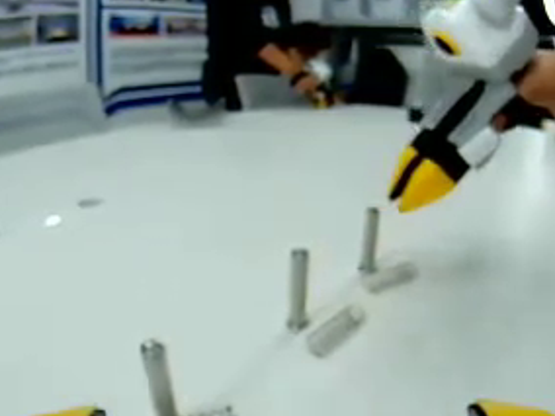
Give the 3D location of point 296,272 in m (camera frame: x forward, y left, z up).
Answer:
(0.266, -0.012, -0.042)

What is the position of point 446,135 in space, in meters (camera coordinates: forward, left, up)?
(0.321, -0.140, 0.061)

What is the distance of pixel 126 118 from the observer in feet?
7.667

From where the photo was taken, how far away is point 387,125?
122.1 cm

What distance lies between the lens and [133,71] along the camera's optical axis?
2.293 meters

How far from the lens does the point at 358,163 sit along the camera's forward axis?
2.487 feet

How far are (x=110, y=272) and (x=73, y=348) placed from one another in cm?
11.1

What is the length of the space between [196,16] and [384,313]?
2.680 meters

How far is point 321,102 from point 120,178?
3.641 ft

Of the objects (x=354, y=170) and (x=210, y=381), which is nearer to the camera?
(x=210, y=381)

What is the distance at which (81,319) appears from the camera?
11.04 inches

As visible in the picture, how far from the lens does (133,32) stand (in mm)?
2214

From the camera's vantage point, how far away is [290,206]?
525 millimetres

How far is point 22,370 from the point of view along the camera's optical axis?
0.718 ft

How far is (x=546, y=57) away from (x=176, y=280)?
35.6 cm

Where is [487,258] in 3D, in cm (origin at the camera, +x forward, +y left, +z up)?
(38.1, -21.3, -5.1)

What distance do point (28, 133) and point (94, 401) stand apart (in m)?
0.991

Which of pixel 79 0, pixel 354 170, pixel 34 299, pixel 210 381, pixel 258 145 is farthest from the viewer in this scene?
pixel 79 0

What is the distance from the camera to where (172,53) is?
2.470 metres

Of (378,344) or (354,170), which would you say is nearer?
(378,344)

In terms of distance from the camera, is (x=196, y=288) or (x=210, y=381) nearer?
(x=210, y=381)

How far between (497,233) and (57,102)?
1.107 metres

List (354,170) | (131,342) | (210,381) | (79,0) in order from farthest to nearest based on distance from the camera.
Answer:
1. (79,0)
2. (354,170)
3. (131,342)
4. (210,381)
